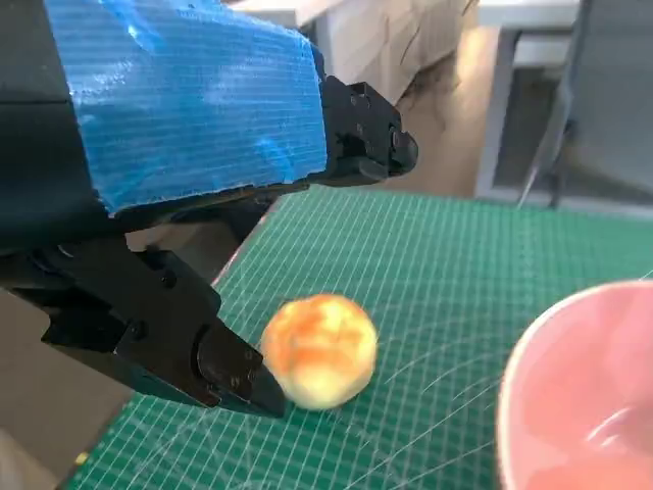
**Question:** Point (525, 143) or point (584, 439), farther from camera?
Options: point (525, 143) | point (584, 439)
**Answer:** point (525, 143)

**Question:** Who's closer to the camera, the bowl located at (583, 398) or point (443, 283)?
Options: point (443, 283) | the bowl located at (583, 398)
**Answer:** the bowl located at (583, 398)

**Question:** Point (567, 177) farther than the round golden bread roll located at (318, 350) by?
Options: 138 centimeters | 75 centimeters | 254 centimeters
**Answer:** 75 centimeters

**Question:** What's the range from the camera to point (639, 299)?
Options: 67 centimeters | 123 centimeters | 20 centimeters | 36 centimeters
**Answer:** 20 centimeters

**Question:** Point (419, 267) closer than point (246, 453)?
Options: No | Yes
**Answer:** No

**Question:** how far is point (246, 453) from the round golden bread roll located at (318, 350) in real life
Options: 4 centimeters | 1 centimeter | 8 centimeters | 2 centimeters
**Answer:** 8 centimeters

